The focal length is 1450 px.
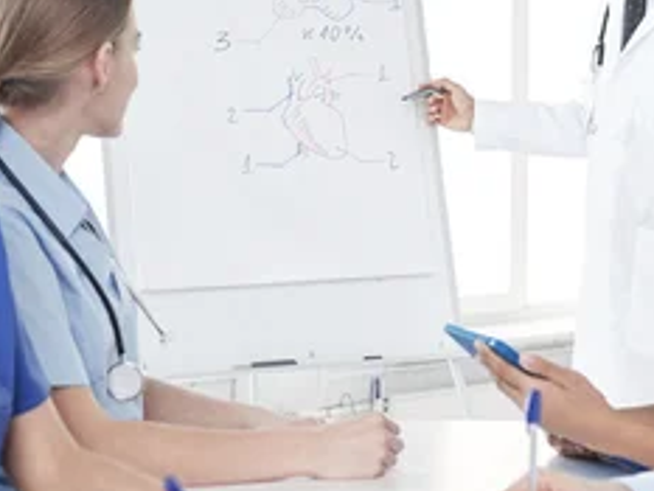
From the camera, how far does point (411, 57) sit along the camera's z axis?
284cm

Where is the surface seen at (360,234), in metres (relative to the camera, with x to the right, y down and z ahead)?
(0.06, -0.02, 2.75)

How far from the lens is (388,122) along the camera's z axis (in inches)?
110

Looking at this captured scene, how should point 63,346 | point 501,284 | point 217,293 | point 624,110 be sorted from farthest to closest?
point 501,284 > point 624,110 > point 217,293 > point 63,346

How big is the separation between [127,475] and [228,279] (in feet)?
3.77

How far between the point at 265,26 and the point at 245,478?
121 cm

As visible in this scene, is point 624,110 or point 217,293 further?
point 624,110

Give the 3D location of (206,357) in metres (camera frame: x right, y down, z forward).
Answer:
(-0.22, 0.20, 2.61)

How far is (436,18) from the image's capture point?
13.2ft

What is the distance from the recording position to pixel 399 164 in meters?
2.81

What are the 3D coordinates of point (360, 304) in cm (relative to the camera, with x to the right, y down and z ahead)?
(6, 11, 274)

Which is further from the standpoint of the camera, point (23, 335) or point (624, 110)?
point (624, 110)

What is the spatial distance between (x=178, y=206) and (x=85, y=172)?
710mm

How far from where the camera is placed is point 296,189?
2.69 metres

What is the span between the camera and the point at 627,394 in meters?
3.25

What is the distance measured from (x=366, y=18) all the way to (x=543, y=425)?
1.27 m

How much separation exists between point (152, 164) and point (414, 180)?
0.53 m

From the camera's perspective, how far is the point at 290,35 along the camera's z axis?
2.71m

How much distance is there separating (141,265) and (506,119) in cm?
106

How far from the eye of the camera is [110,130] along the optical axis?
2.04m

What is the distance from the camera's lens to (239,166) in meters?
2.64

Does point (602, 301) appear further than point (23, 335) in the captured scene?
Yes

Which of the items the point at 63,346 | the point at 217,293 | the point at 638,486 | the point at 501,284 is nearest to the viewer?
the point at 638,486
